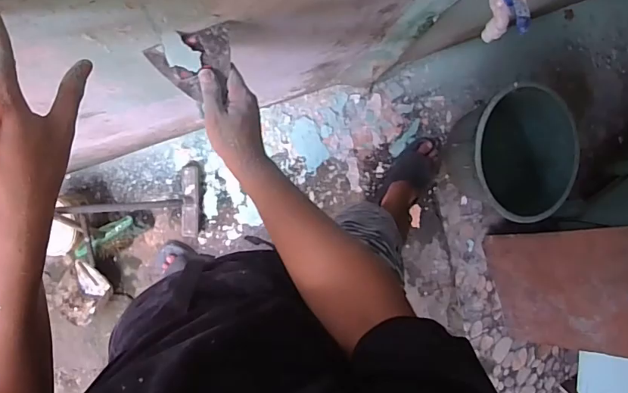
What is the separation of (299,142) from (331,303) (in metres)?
0.987

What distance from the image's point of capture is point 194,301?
0.494 m

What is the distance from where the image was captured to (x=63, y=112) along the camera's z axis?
0.916 ft

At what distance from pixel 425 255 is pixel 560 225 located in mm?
466

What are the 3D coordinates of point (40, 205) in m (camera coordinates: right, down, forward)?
(-0.173, 0.011, 0.263)

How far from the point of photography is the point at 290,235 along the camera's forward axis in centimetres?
49.6

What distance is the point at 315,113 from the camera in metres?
1.394

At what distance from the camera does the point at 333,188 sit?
4.709 feet

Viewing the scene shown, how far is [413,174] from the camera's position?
142.3cm

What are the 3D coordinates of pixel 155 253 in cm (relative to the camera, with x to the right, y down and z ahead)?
(-51.5, 19.8, 148.2)

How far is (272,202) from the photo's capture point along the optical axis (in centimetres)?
51.1

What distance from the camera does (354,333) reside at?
450 millimetres

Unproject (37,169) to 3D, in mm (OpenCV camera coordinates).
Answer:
(-172, -12, 255)

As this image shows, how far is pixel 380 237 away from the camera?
0.763m
